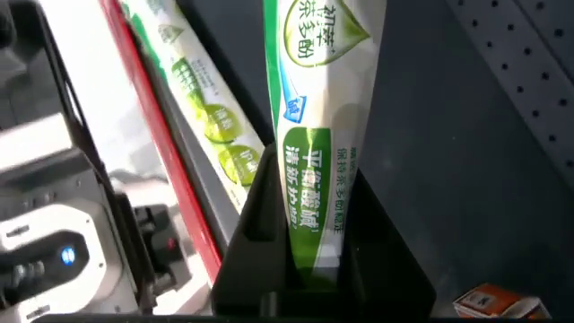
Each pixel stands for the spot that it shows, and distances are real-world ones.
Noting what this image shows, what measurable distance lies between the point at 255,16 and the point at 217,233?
21.6 centimetres

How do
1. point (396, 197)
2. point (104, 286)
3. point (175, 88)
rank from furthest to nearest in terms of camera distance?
1. point (104, 286)
2. point (396, 197)
3. point (175, 88)

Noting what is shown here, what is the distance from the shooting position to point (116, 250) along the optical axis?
0.401 metres

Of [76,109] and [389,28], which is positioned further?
[76,109]

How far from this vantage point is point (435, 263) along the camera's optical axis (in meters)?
0.235

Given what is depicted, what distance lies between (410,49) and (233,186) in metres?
0.209

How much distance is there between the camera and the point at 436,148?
0.253 metres

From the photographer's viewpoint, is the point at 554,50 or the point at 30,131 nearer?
the point at 554,50

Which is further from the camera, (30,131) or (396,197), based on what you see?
(30,131)

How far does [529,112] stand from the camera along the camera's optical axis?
0.833 feet

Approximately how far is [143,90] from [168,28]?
0.241ft

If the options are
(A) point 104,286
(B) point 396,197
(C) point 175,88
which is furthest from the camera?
(A) point 104,286

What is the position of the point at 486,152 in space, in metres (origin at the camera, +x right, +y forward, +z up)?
(0.175, 0.252, 0.007)

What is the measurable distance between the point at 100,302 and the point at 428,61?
490 millimetres

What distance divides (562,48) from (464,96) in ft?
0.228

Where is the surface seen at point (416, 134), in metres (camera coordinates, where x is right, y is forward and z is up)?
(0.115, 0.255, 0.024)

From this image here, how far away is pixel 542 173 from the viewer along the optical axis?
25.0 centimetres

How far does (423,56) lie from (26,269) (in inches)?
20.99

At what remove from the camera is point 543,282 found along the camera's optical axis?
0.232 meters

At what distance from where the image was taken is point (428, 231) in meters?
0.240

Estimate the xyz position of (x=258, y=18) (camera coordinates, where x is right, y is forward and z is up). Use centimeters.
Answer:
(-2.6, 29.7, 14.5)

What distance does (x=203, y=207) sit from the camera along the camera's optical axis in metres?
0.241

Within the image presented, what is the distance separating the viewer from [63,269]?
38.3 centimetres
